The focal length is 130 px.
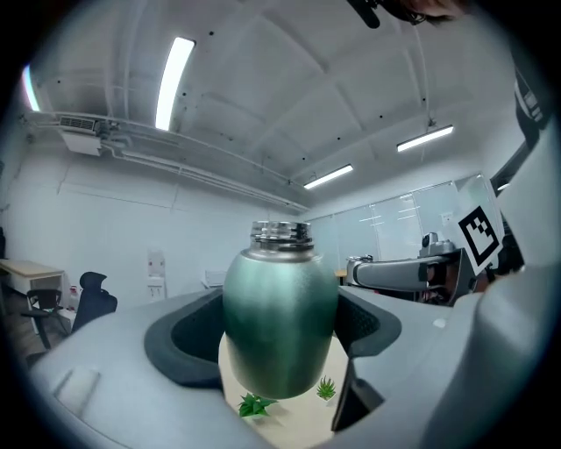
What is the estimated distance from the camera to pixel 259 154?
311.5 centimetres

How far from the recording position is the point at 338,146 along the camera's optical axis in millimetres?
2658

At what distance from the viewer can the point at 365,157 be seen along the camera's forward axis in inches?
116.22

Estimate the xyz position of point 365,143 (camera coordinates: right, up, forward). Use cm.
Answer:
(200.5, 189.8, 251.2)

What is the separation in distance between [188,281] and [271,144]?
3.35 metres

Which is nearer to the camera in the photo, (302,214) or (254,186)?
(254,186)

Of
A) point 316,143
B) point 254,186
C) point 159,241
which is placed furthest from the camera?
point 254,186

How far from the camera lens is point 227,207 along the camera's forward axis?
2.92 meters

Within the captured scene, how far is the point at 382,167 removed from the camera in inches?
110.65

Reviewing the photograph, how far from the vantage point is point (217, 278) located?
1.90 metres

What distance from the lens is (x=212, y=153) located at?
2.61 metres

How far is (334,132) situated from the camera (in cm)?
245.1

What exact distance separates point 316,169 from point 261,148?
167.9cm

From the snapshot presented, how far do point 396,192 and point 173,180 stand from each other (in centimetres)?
495.9

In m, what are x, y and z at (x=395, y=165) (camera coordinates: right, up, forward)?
(2.941, 1.489, 2.555)

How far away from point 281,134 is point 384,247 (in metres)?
3.49

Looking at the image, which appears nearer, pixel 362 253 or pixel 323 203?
pixel 362 253
